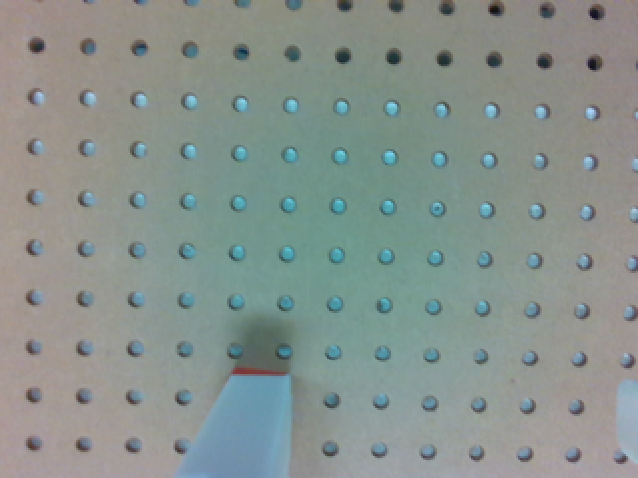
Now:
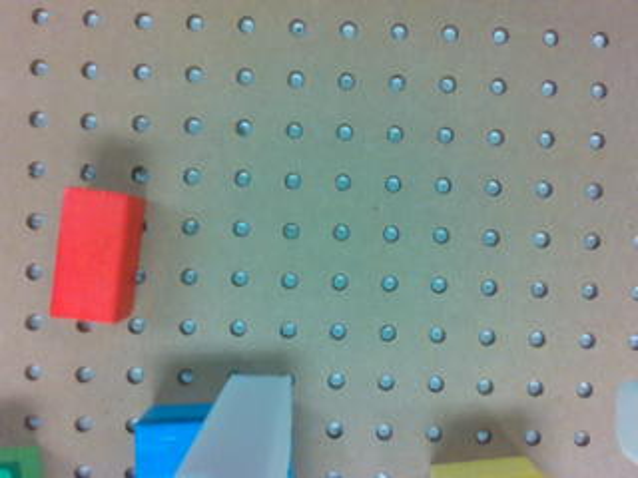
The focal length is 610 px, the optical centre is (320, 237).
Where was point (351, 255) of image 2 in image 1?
[490, 428]
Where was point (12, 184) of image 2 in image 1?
[163, 363]
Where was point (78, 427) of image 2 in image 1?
out of view
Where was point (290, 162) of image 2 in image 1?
[429, 338]
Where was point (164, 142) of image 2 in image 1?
[308, 320]
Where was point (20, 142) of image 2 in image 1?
[171, 323]
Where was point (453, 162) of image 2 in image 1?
[590, 337]
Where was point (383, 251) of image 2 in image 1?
[521, 424]
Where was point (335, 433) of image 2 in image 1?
out of view
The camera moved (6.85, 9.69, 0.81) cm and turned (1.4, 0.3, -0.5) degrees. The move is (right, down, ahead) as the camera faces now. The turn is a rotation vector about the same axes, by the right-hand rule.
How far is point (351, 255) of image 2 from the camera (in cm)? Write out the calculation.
Match in image 1: (490, 428)
Lens distortion: small
With the camera's turn undone = (490, 428) rotated by (-1.4, -0.3, 0.5) degrees = (486, 446)
Disparity in y = 446 − 255 = 191 px
Pixels from centre = 446 − 237 = 209 px
Depth = (focal length × move down − pixels from centre × move ahead) ÷ disparity = (610 × 9.69 − 209 × 0.81) ÷ 191 = (5910.9 − 169.29) ÷ 191 = 5741.61 ÷ 191 = 30.1 cm
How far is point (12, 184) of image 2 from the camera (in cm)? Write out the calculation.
Match in image 1: (163, 363)
Lens distortion: small
With the camera's turn undone = (163, 363) rotated by (-1.4, -0.3, 0.5) degrees = (158, 377)
Disparity in y = 377 − 184 = 193 px
Pixels from centre = 377 − 237 = 140 px
Depth = (focal length × move down − pixels from centre × move ahead) ÷ disparity = (610 × 9.69 − 140 × 0.81) ÷ 193 = (5910.9 − 113.4) ÷ 193 = 5797.5 ÷ 193 = 30.0 cm
